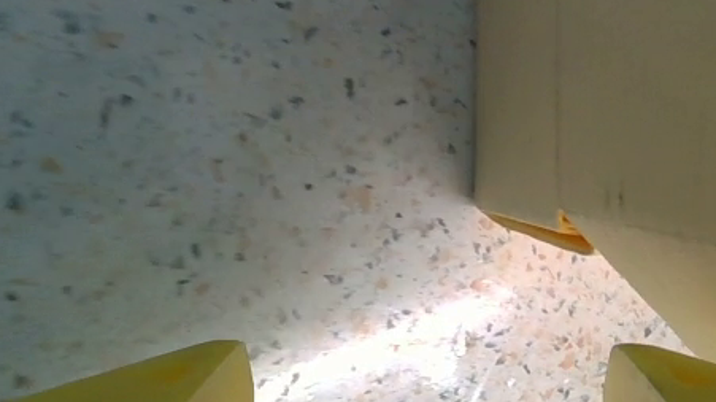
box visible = Yes.
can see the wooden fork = No.
